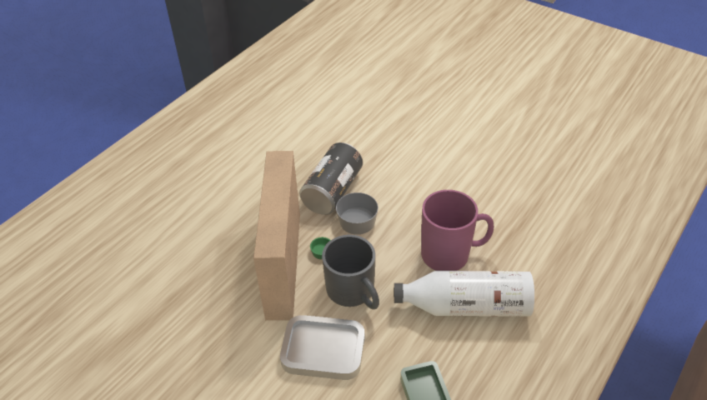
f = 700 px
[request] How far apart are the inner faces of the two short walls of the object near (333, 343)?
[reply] ~9.6 cm.
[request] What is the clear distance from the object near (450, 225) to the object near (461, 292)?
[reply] ~2.9 cm.
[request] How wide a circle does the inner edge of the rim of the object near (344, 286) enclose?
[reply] ~7.0 cm.
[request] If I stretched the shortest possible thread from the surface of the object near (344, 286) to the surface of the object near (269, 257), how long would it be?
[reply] ~4.5 cm.
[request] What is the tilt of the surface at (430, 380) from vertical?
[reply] ~89°.
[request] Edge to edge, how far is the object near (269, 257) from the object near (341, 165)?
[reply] ~1.1 cm.
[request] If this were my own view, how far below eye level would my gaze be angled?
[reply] ~46°.
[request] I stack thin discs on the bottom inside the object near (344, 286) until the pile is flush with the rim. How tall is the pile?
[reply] ~7.3 cm.
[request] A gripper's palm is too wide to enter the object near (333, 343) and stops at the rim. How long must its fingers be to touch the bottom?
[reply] ~0.9 cm.
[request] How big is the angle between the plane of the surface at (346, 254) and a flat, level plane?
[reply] ~89°.
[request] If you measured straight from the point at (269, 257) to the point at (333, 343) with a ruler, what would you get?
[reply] ~16.6 cm.
